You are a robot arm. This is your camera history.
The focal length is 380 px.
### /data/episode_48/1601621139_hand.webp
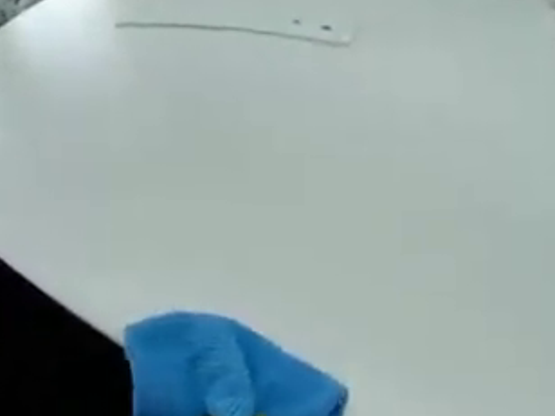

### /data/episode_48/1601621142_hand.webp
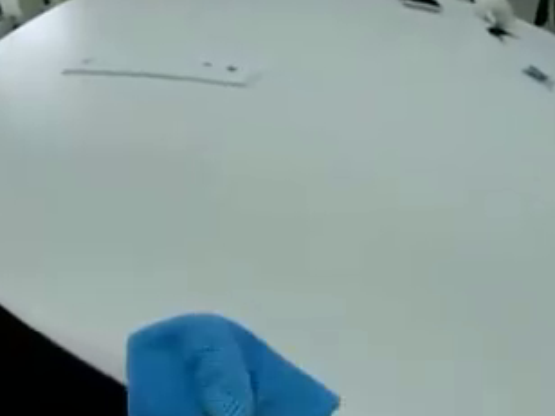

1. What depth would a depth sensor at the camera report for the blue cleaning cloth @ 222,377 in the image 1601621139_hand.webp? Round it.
0.11 m
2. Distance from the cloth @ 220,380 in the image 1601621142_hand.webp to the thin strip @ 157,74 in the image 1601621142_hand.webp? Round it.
0.40 m
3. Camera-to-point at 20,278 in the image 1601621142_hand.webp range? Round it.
0.23 m
